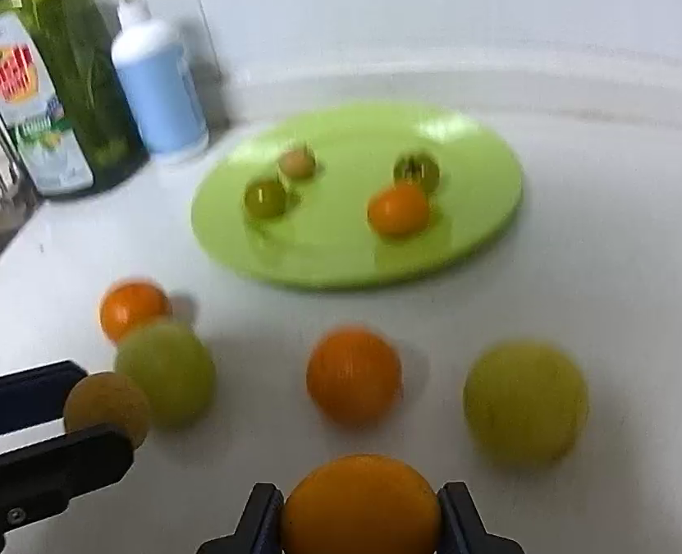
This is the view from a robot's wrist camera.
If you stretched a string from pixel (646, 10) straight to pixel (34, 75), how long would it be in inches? Straight line: 20.1in.
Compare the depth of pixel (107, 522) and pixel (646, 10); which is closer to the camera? I'd say pixel (107, 522).
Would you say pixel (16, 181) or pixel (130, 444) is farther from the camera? Pixel (16, 181), by depth.
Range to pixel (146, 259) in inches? 13.2in.
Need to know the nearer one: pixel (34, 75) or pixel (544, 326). Going with pixel (544, 326).
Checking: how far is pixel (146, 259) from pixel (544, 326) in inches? I get 10.2in.
